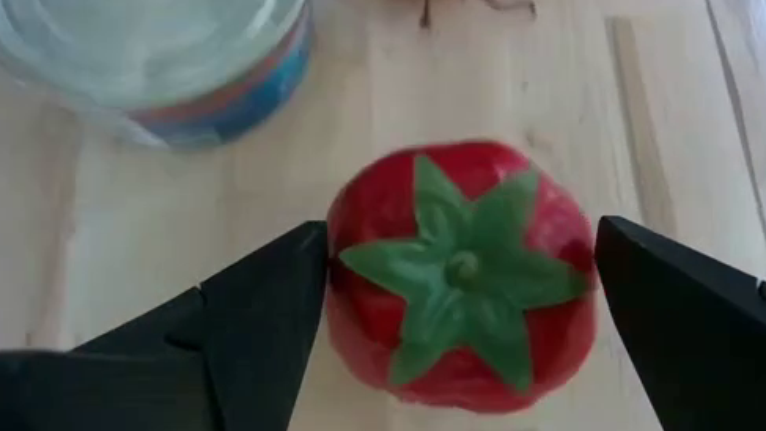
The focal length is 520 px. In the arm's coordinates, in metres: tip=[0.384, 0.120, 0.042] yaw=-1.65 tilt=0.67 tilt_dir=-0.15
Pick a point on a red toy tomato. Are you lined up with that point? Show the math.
Red toy tomato: pixel (461, 302)
Spot straight below the gripper: (474, 246)
Gap right in the picture ~ -0.004 m
Gap up in the picture ~ -0.012 m
Picture right, in the arm's axes = (cos(yaw), sin(yaw)) = (cos(-1.65), sin(-1.65)) = (-0.079, -0.997)
Picture up, in the arm's axes = (-sin(yaw), cos(yaw)) = (0.997, -0.079)
Move = gap right * picture right + gap up * picture up = -0.004 * (-0.079, -0.997) + (-0.012) * (0.997, -0.079) = (-0.012, 0.005) m
Goal = tip + move = (0.384, 0.120) + (-0.012, 0.005) = (0.372, 0.125) m
Length of the move = sqrt((-0.012)**2 + 0.005**2) = 0.013 m
Lined up (within 0.02 m)? 0.013 < 0.02, so yes
